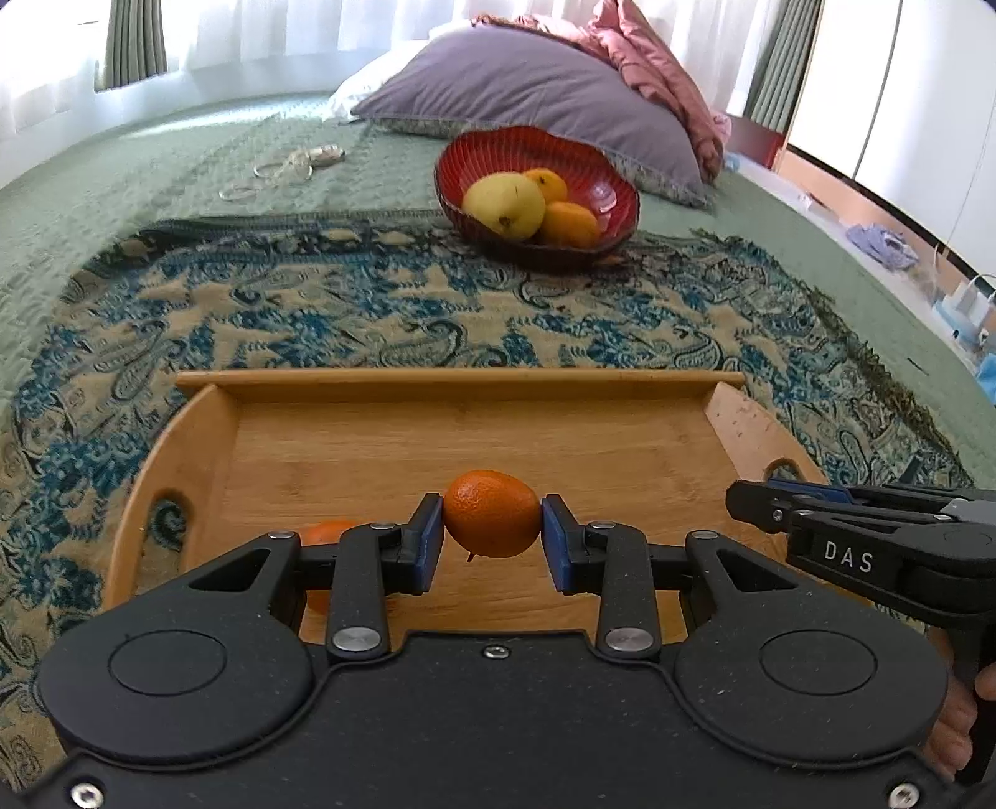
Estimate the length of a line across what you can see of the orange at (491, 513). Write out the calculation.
Physical span ≈ 2.8 cm
Opposite edges: (488, 470), (495, 558)
Span in pixels = √((495 - 488)² + (558 - 470)²) = 88 px
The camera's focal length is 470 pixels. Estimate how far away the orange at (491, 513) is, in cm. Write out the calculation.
Depth = focal length × physical span / span in pixels = 470 × 2.8 / 88 = 15.0 cm
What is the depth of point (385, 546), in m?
0.10
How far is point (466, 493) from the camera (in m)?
0.14
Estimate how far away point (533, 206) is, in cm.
40.6
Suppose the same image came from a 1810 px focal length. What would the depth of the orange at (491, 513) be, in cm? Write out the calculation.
Depth = focal length × physical span / span in pixels = 1810 × 2.8 / 88 = 57.6 cm
